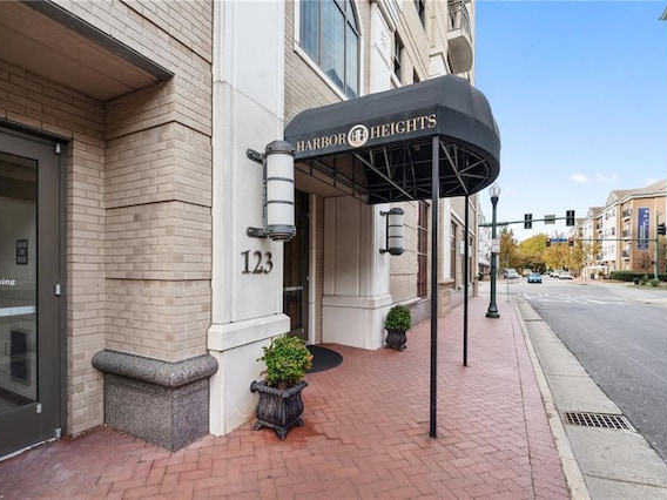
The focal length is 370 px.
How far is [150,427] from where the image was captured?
3.36 metres

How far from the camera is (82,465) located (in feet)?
9.83

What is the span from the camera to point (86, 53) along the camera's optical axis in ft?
9.68

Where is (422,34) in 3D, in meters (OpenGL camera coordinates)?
(3.01, 7.34, -12.51)

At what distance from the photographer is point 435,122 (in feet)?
12.5

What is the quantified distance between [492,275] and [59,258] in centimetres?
1309

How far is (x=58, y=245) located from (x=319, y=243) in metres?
5.03

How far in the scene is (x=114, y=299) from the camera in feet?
12.0

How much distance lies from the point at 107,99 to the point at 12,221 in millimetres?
1513

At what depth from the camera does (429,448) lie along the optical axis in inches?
137

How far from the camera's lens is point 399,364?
6420 millimetres

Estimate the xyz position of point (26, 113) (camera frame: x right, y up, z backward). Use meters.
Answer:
(-2.69, 1.20, -3.13)

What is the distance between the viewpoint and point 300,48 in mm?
5457

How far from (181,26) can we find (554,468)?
5.30 m

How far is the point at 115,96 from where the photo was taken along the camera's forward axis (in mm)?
3692

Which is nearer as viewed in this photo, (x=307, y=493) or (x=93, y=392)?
(x=307, y=493)

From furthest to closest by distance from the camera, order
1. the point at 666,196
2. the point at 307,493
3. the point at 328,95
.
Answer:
the point at 666,196, the point at 328,95, the point at 307,493

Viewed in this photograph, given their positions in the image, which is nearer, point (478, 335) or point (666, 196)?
point (478, 335)

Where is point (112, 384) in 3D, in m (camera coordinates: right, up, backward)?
(-2.23, -1.35, -3.61)

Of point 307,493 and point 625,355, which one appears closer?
point 307,493

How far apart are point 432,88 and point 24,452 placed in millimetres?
5219

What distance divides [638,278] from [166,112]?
185 ft

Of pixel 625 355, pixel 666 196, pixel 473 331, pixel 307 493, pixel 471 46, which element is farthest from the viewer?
pixel 666 196
